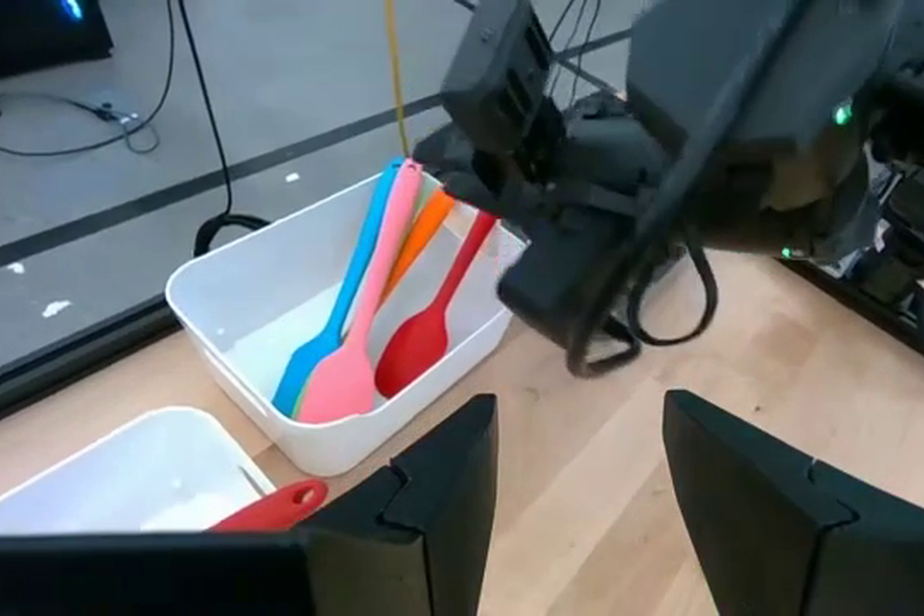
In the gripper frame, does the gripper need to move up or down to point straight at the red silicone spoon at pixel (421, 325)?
In the gripper's own frame, pointing straight at the red silicone spoon at pixel (421, 325) requires the gripper to move down.
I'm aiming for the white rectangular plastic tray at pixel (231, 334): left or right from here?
Pretty sure it's left.
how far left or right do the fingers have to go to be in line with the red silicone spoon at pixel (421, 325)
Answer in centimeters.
Something like 8.2 cm to the left.
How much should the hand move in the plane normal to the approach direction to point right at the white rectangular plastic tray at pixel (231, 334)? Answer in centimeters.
Move 20.8 cm to the left and 8.4 cm down.
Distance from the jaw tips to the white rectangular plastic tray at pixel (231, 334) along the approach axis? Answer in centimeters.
About 24.4 cm along the axis.
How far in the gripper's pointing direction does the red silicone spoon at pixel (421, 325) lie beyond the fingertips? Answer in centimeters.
Approx. 25.6 cm.
